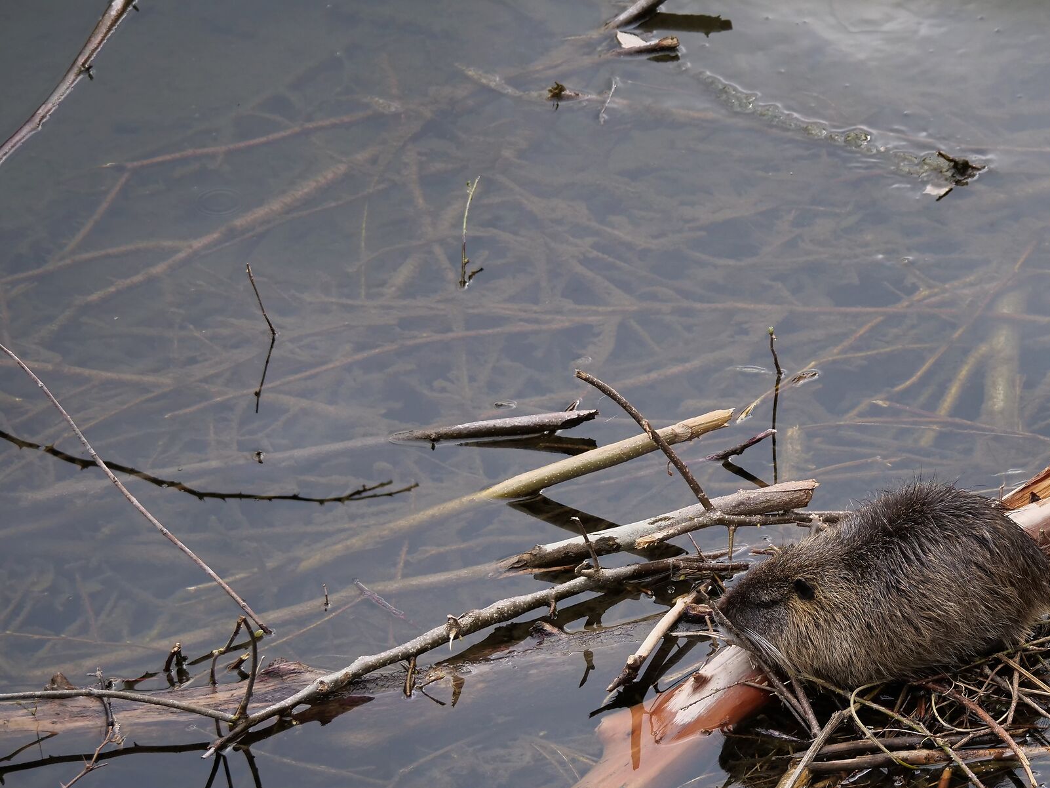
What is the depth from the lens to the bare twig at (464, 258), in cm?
1124.7
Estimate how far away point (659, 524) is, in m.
10.603
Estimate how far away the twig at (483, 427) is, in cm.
1089.9
